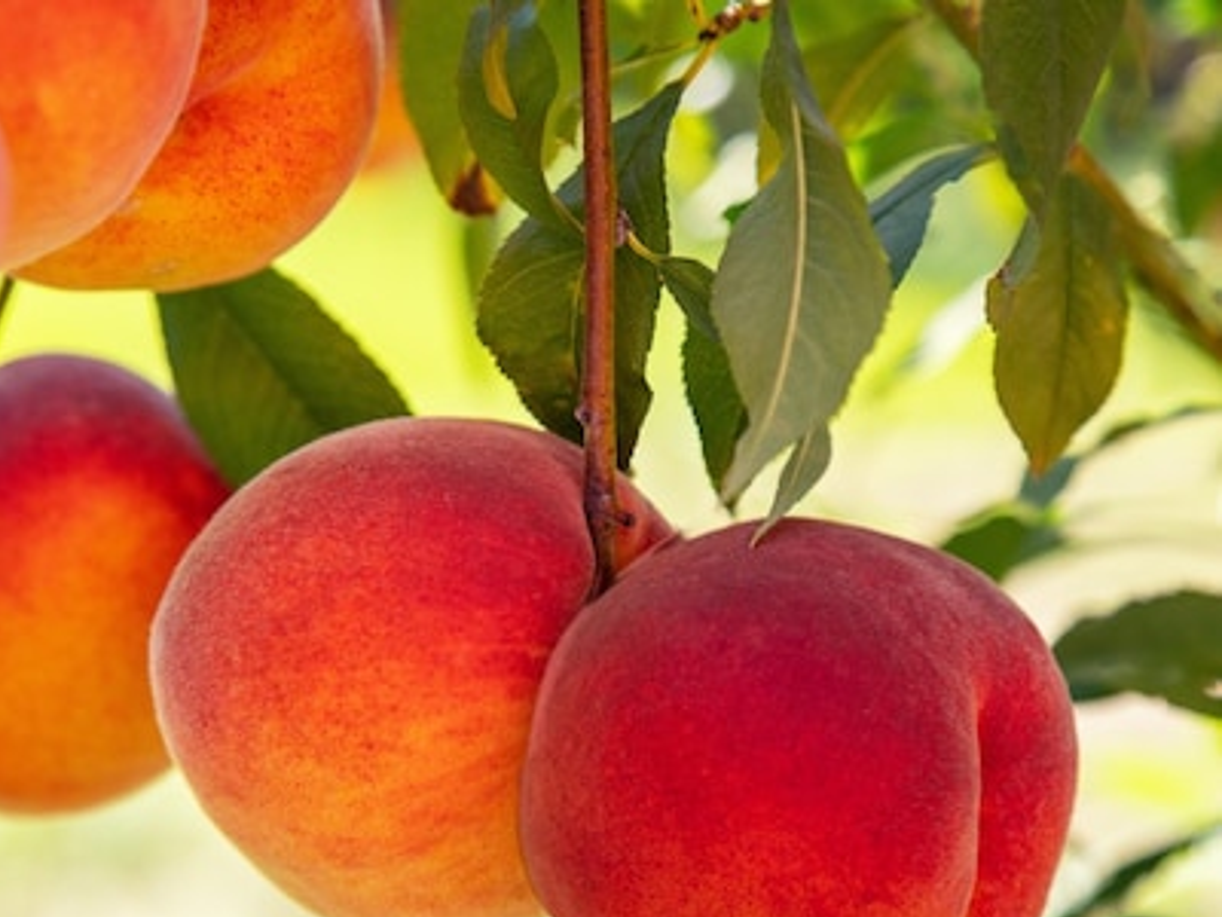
- depth of the ripe peach near (x=798, y=784) (cm): 51.2
